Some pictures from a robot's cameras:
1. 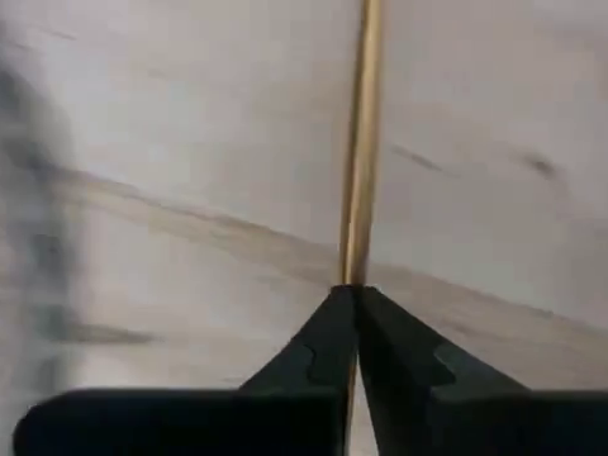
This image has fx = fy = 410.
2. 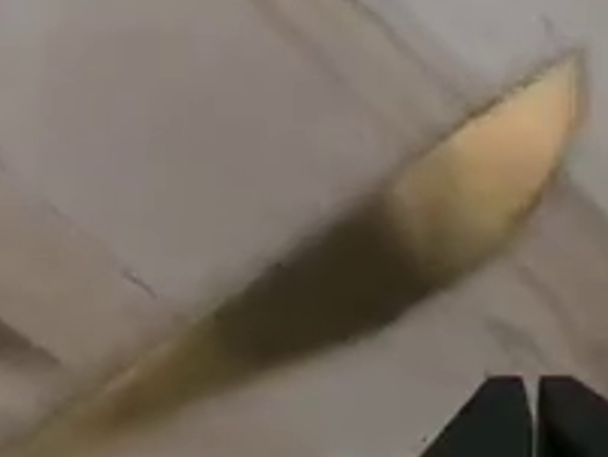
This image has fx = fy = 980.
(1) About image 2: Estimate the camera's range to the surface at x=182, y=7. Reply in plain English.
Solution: Its depth is about 11.0 centimeters.
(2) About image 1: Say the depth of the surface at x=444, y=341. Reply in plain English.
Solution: The camera is 7.3 centimeters from the surface at x=444, y=341.
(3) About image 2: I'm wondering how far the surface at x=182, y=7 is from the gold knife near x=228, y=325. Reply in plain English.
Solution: Looks like 3.6 centimeters.
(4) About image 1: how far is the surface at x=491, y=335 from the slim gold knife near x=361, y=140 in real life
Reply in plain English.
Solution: My estimate is 8.8 centimeters.
